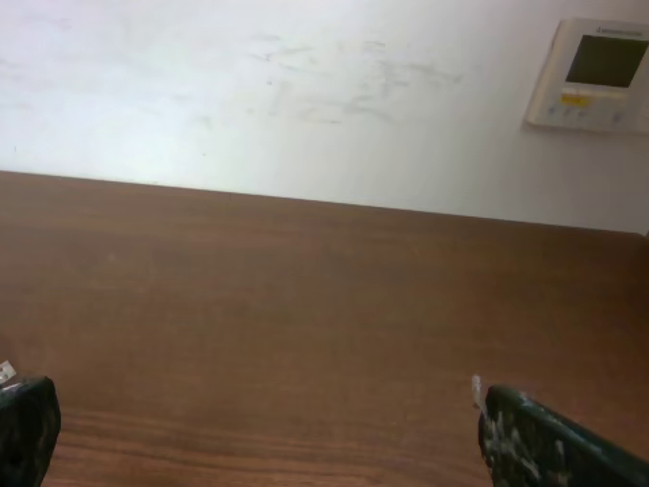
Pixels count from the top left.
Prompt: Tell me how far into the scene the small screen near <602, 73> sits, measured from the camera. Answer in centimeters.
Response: 54.2 cm

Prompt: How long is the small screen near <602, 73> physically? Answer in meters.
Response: 0.082 m

